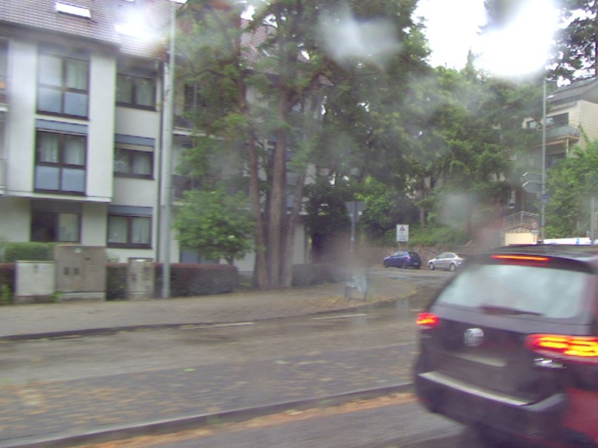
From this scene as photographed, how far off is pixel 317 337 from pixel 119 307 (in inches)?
221

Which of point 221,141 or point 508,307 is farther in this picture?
point 221,141

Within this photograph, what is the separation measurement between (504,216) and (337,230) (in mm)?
27951

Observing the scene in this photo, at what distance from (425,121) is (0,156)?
698 inches

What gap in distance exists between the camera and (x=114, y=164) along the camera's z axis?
23.6 meters

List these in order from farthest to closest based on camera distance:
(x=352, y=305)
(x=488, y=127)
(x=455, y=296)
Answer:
1. (x=488, y=127)
2. (x=352, y=305)
3. (x=455, y=296)

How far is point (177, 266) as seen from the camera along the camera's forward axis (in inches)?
654

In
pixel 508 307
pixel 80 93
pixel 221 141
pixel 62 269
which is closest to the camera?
pixel 508 307

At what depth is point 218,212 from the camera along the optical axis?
18.4 metres

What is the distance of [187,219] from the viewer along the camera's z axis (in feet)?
60.2

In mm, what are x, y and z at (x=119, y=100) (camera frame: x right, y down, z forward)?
(-6979, -4632, 23681)

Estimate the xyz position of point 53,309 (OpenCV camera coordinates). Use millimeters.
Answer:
(-4810, 1652, 11900)

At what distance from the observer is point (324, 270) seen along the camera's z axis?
25.1 m

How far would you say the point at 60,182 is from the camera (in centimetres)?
2183

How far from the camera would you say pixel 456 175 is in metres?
47.4

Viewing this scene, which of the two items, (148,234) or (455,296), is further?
(148,234)

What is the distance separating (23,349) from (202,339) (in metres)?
4.97

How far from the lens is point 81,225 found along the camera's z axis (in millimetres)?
22959

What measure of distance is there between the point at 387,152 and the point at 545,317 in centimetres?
2538

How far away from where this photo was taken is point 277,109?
63.2 feet

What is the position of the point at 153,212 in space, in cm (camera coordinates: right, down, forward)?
(-583, -43, 2411)

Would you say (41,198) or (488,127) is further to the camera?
(488,127)

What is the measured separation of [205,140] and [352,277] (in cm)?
688
